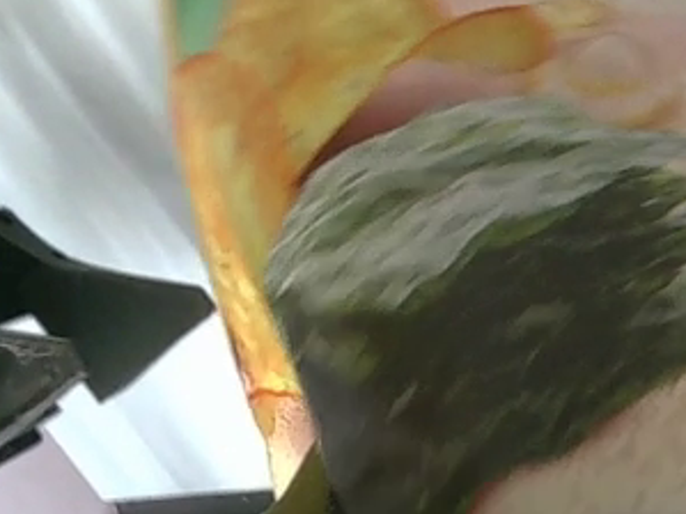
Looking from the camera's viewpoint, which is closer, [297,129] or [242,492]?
[297,129]

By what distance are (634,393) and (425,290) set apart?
24 millimetres

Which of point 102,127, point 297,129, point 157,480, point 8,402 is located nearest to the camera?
point 297,129

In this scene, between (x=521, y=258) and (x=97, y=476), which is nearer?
(x=521, y=258)

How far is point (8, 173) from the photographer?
56.8 cm

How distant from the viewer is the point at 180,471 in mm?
649

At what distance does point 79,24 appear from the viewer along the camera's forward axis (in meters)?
0.43

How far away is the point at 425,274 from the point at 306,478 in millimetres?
35

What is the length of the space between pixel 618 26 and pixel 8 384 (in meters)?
0.24

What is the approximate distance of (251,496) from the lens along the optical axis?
586 millimetres

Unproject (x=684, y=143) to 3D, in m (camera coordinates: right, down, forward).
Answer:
(0.036, -0.012, 0.095)

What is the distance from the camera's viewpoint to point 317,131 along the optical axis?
11.1 centimetres

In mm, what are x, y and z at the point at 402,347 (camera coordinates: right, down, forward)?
(6, 10, 94)

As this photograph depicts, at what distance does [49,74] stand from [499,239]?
0.42m

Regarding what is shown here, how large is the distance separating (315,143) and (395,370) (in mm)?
32

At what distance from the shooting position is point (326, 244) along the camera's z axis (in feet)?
0.34

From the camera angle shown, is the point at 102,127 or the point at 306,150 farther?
the point at 102,127

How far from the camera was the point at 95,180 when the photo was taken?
498 mm

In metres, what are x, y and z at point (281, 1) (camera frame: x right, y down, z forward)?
(-0.008, -0.032, 0.118)

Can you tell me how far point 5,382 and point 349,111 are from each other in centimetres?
21.9

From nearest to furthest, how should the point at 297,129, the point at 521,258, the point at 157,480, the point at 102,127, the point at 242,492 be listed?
1. the point at 521,258
2. the point at 297,129
3. the point at 102,127
4. the point at 242,492
5. the point at 157,480

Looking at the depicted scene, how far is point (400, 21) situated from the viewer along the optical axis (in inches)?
4.27

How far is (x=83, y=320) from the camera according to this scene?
392mm
